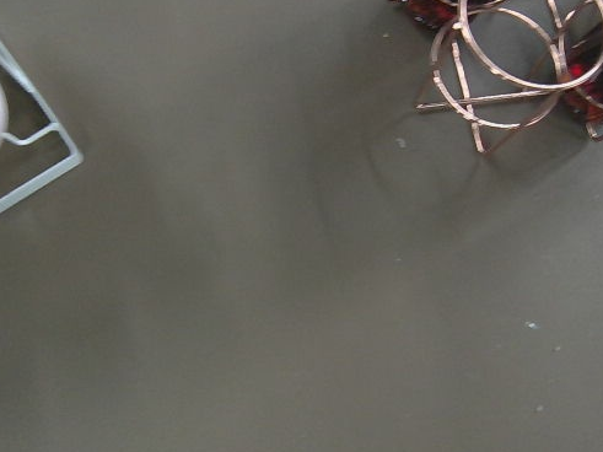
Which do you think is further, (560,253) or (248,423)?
(560,253)

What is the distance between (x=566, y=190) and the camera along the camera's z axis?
16.30 inches

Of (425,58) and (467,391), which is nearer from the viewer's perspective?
(467,391)

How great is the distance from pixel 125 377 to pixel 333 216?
0.173 metres

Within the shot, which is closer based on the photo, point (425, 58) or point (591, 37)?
point (591, 37)

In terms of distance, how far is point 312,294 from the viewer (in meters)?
0.389

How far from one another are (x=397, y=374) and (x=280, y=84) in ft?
0.724

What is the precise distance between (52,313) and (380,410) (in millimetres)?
223

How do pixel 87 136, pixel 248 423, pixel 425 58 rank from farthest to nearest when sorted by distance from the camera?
pixel 425 58 > pixel 87 136 > pixel 248 423

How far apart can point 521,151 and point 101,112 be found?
30.6cm

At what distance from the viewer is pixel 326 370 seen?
379 mm

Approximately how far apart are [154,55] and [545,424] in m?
0.375

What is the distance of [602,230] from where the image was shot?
1.343 feet

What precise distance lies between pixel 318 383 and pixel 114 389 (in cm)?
13.1

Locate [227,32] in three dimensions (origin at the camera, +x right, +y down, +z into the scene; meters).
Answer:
(-0.055, -0.144, 0.424)

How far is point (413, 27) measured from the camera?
434 millimetres

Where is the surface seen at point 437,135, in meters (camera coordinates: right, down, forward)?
(0.100, -0.067, 0.417)

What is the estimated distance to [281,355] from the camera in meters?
0.380

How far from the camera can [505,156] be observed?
417mm

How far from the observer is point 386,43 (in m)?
0.430

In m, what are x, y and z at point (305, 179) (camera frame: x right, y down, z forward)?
(0.003, -0.033, 0.405)

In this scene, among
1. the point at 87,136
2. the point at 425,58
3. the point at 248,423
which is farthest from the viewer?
the point at 425,58

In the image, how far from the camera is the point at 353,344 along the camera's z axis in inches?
15.11
